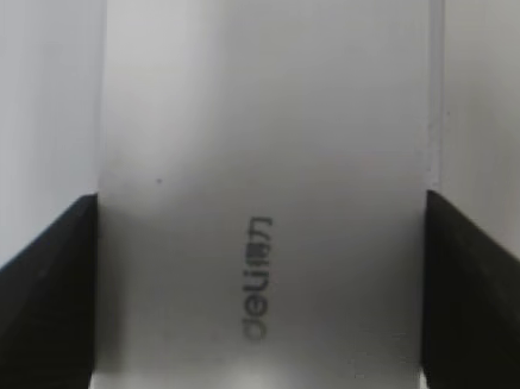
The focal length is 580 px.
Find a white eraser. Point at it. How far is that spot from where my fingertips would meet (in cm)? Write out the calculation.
Where the fingertips would meet: pixel (256, 231), depth ~ 12.1 cm
White eraser: pixel (262, 180), depth ~ 10.4 cm
Ahead = object depth - fingertip depth = 10.4 - 12.1 = -1.7 cm
Right of the fingertips ~ 0.1 cm
Down from the fingertips ~ -1.3 cm
Distance = sqrt(ahead**2 + right**2 + down**2) = sqrt((-1.7)**2 + 0.1**2 + (-1.3)**2) = 2.1 cm
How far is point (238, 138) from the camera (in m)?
0.104
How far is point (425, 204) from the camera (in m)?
0.110
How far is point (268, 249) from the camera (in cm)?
10.3
